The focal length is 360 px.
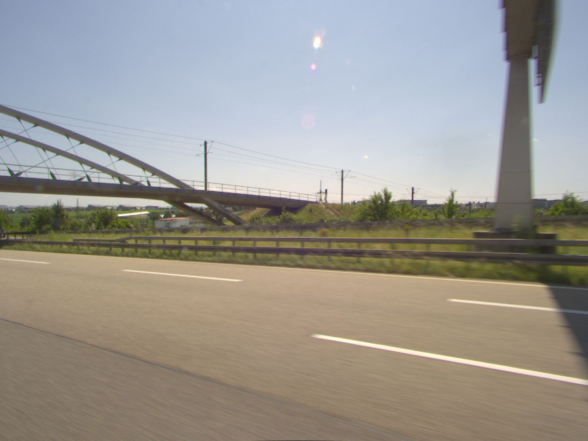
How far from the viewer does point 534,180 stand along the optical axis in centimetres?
1286

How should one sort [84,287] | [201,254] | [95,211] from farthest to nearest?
[95,211] > [201,254] > [84,287]

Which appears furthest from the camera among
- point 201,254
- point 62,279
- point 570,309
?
point 201,254

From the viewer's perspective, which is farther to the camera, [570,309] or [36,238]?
[36,238]

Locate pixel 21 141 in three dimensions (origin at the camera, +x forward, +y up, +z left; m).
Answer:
(42.53, 8.83, 31.82)

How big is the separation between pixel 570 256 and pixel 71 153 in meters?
51.0

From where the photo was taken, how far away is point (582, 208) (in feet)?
102

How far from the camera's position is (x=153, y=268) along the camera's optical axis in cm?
1444

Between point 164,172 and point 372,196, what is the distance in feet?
82.7

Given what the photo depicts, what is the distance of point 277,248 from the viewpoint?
16105 millimetres

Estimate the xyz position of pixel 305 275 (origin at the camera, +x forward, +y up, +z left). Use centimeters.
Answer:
(1254, -183, -39)

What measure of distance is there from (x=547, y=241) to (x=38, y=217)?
82.7 meters

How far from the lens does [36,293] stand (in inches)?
343

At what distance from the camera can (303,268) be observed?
47.8ft

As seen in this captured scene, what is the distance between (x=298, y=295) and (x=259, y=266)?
7.05m

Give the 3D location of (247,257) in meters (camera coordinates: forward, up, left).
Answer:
(16.92, -1.70, 2.21)

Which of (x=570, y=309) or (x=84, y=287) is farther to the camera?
(x=84, y=287)

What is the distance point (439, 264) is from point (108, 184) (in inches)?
1462

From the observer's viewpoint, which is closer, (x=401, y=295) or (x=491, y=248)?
(x=401, y=295)

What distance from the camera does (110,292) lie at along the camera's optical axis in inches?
347

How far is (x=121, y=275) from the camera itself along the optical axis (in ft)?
40.2

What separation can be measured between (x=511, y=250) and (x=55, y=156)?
163 feet

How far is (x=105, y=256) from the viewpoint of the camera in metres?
21.3
